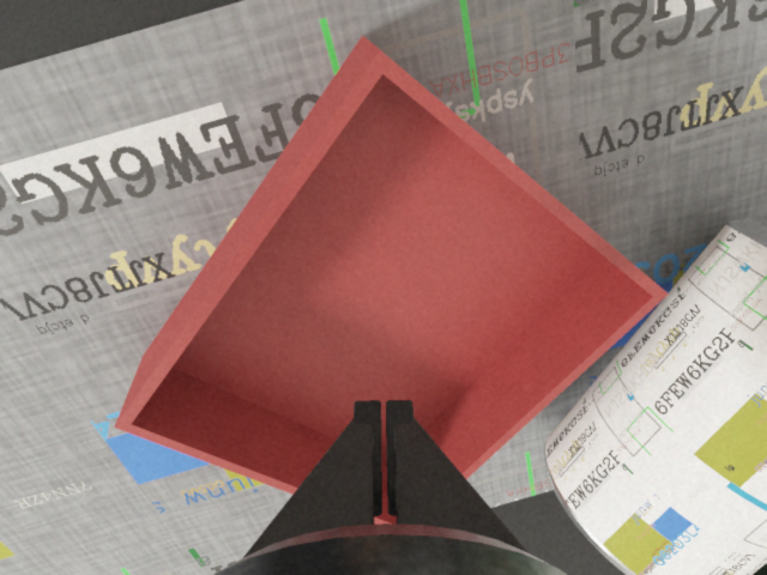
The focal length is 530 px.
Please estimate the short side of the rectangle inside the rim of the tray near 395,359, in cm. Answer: 10.2
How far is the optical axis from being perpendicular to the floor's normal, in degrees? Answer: 59
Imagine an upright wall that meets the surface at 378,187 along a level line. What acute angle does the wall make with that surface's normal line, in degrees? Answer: 0
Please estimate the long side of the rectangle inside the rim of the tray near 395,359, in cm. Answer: 11.7
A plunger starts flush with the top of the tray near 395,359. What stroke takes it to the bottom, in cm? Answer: 3.0
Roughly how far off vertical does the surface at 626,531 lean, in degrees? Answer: 38
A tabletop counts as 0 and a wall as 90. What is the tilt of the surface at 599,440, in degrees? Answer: 87
